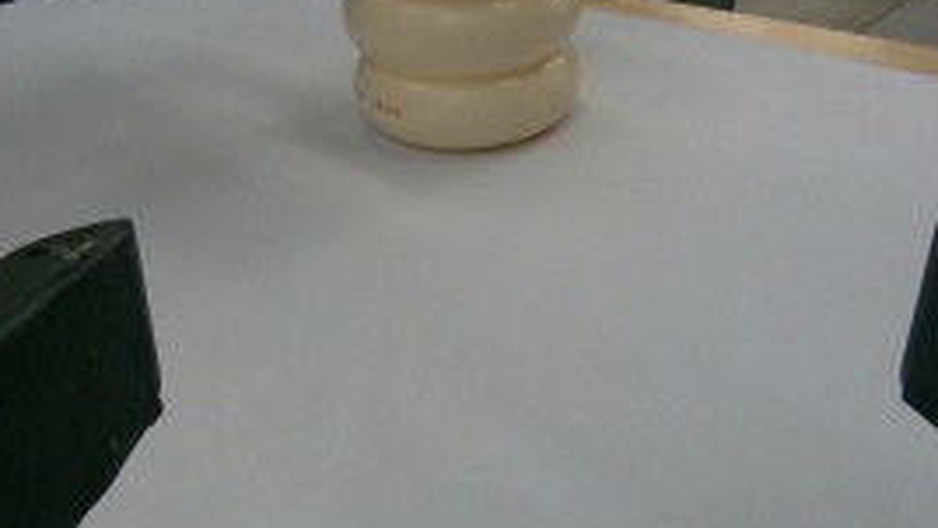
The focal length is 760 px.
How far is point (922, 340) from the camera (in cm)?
9.2
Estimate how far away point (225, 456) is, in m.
0.195
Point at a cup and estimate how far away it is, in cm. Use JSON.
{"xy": [463, 1], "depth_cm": 28.9}
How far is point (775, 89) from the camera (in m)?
0.365
